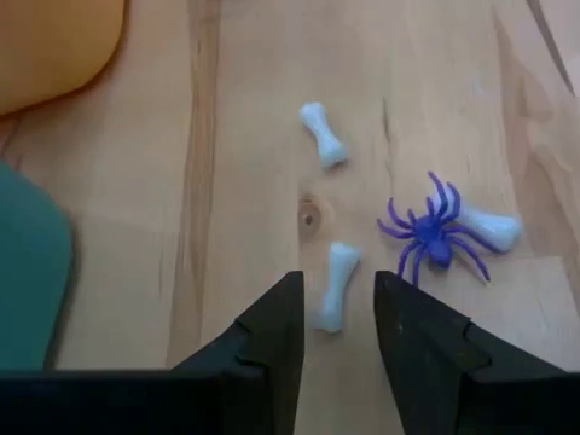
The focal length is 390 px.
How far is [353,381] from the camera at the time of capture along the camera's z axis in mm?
103

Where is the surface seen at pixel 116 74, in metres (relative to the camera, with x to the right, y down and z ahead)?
(-0.080, -0.066, 0.184)

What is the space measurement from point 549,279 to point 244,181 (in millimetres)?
96

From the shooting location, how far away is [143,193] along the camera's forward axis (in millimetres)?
151

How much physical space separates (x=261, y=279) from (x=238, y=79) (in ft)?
0.276

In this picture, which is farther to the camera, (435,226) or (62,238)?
(62,238)

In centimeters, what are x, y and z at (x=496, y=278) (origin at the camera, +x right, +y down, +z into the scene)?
(5.5, 1.6, 10.1)

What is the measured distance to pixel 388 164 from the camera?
4.85 inches

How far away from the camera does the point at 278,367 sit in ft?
0.207

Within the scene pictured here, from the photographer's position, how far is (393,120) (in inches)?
5.07

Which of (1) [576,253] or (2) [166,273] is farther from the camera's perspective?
(2) [166,273]

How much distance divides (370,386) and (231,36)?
147 millimetres

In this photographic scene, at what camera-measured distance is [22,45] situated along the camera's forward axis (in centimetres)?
15.3

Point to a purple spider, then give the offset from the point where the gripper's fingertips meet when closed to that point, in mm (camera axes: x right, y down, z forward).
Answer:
[435,236], offset (26, -15, -1)

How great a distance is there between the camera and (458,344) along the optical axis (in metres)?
0.065

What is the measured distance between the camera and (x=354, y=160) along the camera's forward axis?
0.128 m

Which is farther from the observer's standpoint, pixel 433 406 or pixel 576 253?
pixel 576 253

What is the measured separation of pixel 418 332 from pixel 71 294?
0.407 feet
